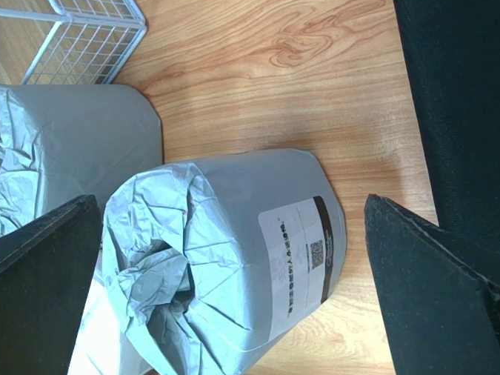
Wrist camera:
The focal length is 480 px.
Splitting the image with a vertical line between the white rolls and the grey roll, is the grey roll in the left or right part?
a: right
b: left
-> a
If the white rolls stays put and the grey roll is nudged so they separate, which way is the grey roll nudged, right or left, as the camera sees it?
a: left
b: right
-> b
